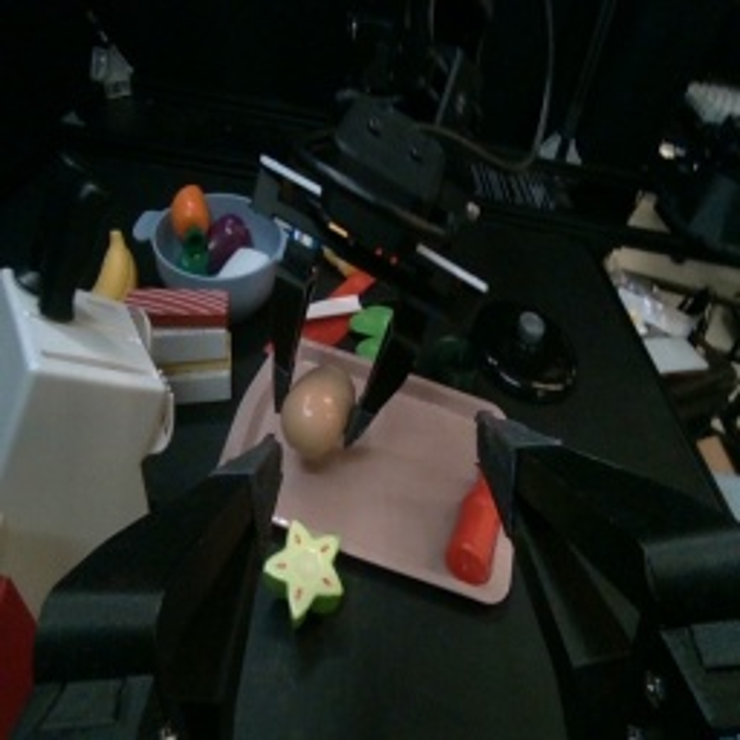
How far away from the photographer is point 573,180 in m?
0.734

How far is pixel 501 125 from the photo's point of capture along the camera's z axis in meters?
0.764

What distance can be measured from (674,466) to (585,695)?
0.381 meters

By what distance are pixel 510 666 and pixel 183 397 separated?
0.283 m

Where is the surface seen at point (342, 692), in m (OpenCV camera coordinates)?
(-0.017, 0.141, 0.266)

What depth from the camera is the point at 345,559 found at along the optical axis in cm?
31.2

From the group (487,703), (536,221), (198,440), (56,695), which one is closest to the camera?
(56,695)

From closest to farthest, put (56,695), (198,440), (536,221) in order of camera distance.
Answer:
1. (56,695)
2. (198,440)
3. (536,221)

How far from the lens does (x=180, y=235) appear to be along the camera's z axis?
0.432m

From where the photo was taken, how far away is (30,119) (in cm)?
55.3

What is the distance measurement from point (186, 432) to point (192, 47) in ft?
1.874

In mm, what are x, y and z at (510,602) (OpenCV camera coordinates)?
(96, 119, 311)

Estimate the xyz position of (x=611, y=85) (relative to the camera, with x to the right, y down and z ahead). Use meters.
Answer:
(0.386, -0.347, 0.719)

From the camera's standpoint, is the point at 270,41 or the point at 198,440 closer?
the point at 198,440

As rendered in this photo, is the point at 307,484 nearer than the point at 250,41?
Yes

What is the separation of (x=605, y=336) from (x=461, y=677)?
1.128 ft

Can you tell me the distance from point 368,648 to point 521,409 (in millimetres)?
222

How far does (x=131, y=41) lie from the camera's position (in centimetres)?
70.2

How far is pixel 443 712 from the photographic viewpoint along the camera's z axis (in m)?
0.267

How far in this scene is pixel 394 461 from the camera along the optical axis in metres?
0.367

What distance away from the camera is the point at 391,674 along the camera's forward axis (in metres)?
0.275

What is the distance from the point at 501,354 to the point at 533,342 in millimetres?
36
